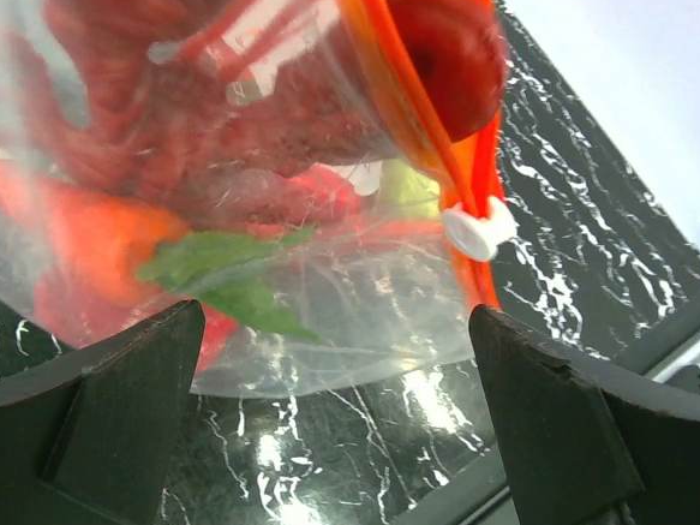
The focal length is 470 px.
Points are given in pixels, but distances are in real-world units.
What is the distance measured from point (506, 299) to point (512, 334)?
0.394 m

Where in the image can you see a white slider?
(479, 228)

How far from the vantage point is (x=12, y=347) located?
343 mm

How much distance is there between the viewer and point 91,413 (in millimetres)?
84

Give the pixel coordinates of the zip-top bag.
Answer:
(353,315)

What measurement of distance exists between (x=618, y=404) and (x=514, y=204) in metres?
0.509

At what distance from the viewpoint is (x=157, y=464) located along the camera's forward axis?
0.117 meters

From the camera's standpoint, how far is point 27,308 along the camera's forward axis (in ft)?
1.158

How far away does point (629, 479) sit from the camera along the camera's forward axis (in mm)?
68

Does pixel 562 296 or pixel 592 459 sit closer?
pixel 592 459

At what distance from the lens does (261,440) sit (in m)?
0.371

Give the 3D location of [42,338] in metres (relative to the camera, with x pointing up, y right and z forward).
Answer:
(-0.058, -0.236, 0.352)

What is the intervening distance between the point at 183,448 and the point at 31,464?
315 mm

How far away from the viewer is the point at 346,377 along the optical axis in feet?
1.350

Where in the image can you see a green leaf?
[221, 261]

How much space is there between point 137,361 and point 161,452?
3.1cm

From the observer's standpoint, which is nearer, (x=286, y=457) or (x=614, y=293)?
(x=286, y=457)

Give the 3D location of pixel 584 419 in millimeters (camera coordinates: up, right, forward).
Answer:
(-28, 42, 83)

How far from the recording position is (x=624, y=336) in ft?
1.734

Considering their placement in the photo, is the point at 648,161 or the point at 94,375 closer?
the point at 94,375

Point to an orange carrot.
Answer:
[101, 237]
